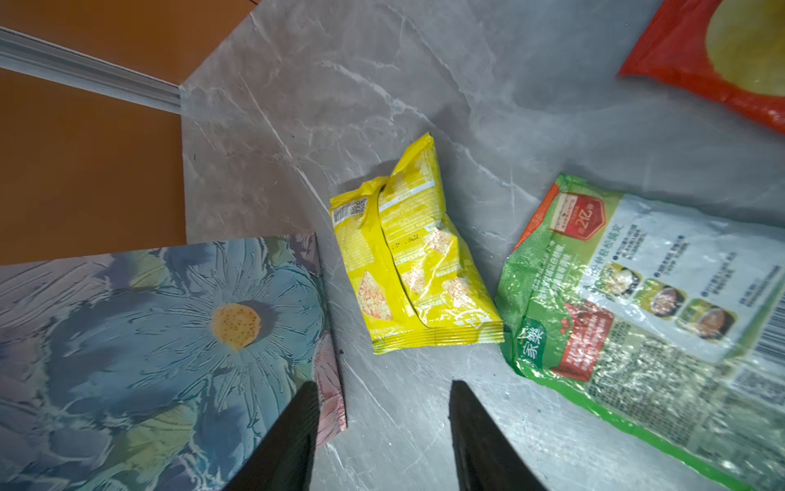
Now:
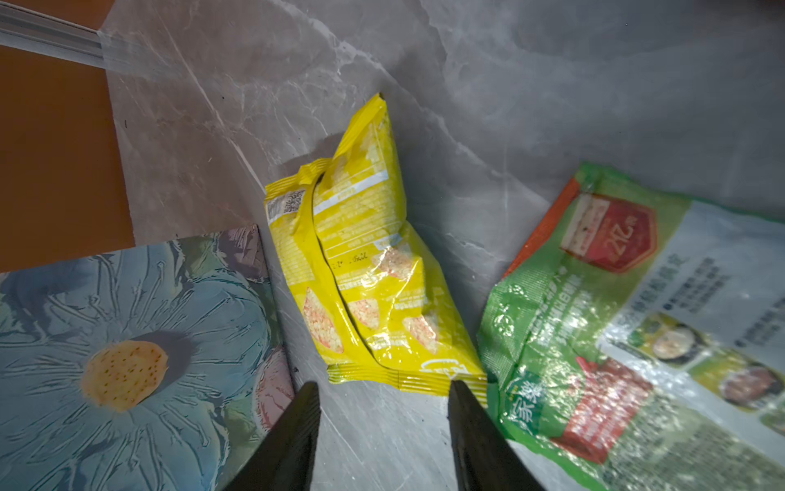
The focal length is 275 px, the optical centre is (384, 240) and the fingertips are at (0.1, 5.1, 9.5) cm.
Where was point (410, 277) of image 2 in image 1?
[448, 251]
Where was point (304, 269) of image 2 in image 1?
[365, 254]
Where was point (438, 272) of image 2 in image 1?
[467, 251]
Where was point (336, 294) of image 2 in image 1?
[392, 268]
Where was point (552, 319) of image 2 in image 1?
[547, 277]
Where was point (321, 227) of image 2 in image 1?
[384, 220]
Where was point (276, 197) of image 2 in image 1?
[342, 205]
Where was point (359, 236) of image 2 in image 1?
[414, 223]
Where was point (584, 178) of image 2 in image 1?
[561, 182]
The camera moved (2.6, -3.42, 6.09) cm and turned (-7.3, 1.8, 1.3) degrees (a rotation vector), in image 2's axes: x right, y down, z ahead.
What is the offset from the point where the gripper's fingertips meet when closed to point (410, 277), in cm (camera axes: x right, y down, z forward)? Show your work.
Same point in image 1: (448, 251)
Lens distortion: small
Corrected for the turn = (448, 251) rotated by (7.3, -1.8, -1.3) degrees = (439, 215)
Disparity in y = 215 - 277 = -62 px
Pixels from centre = 215 - 240 = -25 px
Depth = (focal length · move down - pixels from centre · move ahead) / disparity = (275 · (-3.42) - (-25) · 6.09) / (-62) = (-940.5 - (-152.25)) / (-62) = -788.25 / (-62) = 12.7 cm
Right of the camera = (x - centre x) · depth / focal length = (410 - 384) · 12.7 / 275 = 1.2 cm
Down from the camera = (y - centre y) · depth / focal length = (277 - 240) · 12.7 / 275 = 1.7 cm
From the fingertips = (right, down, depth) - fingertips = (1.2, 1.7, 12.7) - (0.1, 5.1, 9.5) = (1.1, -3.4, 3.2) cm
Is that point where the fingertips would close? no
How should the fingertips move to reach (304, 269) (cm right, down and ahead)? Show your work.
Same point in image 1: (365, 254)
Lens distortion: small
Corrected for the turn = (365, 254) rotated by (7.3, -1.8, -1.3) degrees = (356, 219)
Disparity in x = 356 - 304 = 52 px
Pixels from centre = 356 - 384 = -28 px
Depth = (focal length · move right - pixels from centre · move ahead) / disparity = (275 · 2.6 - (-28) · 6.09) / 52 = (715 - (-170.52)) / 52 = 885.52 / 52 = 17.0 cm
Right of the camera = (x - centre x) · depth / focal length = (304 - 384) · 17.0 / 275 = -4.9 cm
Down from the camera = (y - centre y) · depth / focal length = (269 - 240) · 17.0 / 275 = 1.8 cm
From the fingertips = (right, down, depth) - fingertips = (-4.9, 1.8, 17.0) - (0.1, 5.1, 9.5) = (-5.0, -3.3, 7.5) cm
Is that point where the fingertips would close? no
